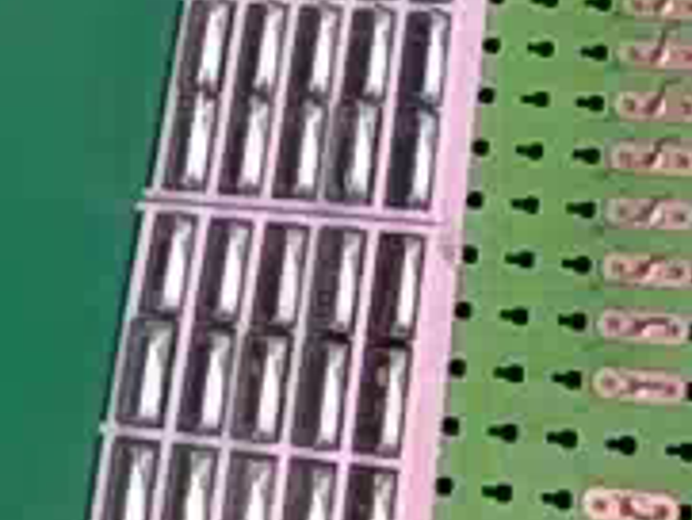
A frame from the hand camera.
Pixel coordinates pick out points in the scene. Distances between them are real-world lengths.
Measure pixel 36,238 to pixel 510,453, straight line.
400 mm.
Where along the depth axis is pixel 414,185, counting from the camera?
586 mm.
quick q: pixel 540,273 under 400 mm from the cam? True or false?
False.
